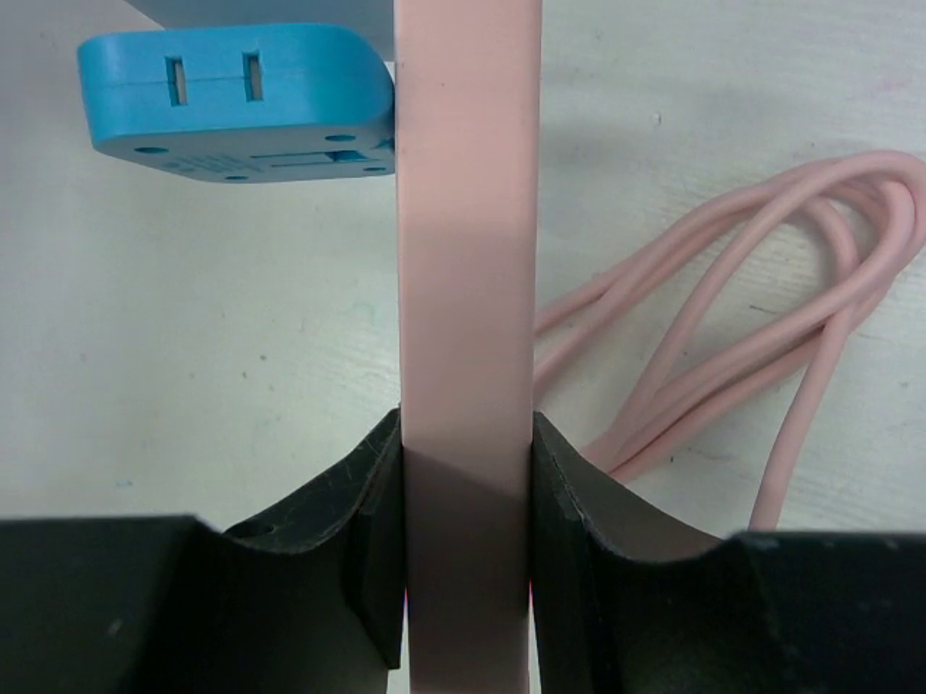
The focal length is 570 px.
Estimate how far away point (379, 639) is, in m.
0.097
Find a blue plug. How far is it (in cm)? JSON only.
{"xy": [271, 101], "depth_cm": 9.1}
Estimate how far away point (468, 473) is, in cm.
11.6
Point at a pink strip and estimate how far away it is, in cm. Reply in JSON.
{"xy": [468, 57], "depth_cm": 10.2}
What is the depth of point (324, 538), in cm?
6.5
